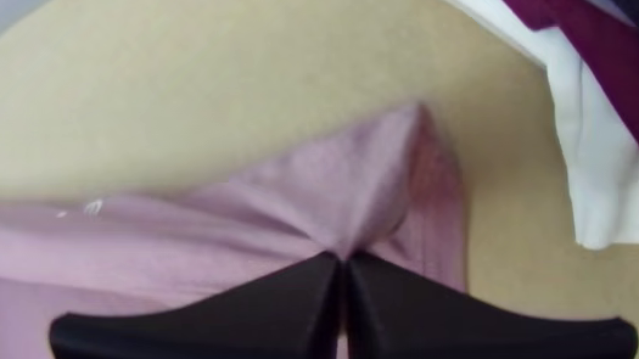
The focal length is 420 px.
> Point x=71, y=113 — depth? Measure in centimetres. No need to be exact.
roughly 29 centimetres
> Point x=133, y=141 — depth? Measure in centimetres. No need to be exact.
roughly 26 centimetres
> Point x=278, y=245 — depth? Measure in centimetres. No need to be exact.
roughly 20 centimetres
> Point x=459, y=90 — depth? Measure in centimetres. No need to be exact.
roughly 19 centimetres
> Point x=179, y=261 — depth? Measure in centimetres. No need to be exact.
roughly 21 centimetres
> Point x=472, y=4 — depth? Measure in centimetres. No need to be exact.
roughly 17 centimetres
